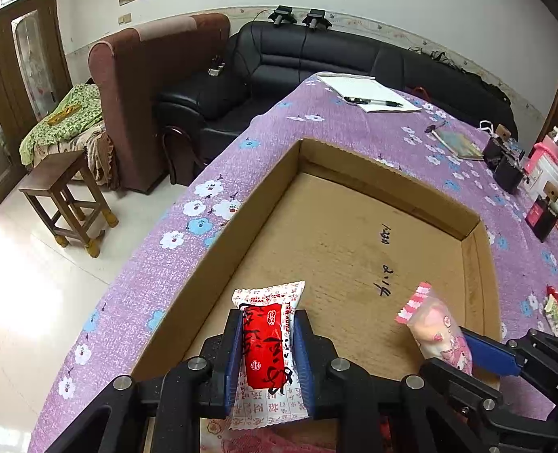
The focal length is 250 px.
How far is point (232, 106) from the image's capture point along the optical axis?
115.0 centimetres

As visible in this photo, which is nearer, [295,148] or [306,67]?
[295,148]

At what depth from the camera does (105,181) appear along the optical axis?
116.8 cm

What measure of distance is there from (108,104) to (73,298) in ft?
3.027

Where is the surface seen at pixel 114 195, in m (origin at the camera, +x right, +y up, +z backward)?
(-0.995, 0.216, -1.274)

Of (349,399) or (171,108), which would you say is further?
(171,108)

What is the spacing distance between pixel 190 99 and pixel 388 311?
1142 millimetres

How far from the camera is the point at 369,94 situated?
0.453 meters

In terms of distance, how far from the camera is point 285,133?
29.0 centimetres

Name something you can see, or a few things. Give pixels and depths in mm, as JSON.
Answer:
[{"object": "red-and-white snack packet", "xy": [268, 351], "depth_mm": 112}, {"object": "shallow cardboard box", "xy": [387, 173], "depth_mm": 210}, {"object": "pen", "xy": [356, 100], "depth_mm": 412}]

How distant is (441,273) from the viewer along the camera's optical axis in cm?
18.2

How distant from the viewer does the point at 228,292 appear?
0.157m

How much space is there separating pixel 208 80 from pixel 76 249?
3.741ft

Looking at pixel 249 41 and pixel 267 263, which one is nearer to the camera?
pixel 267 263

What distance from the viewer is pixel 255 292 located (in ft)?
0.454

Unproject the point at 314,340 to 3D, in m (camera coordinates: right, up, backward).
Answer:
(0.015, -0.045, -0.090)

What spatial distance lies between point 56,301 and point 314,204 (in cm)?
132.3

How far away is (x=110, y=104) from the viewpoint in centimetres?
83.1
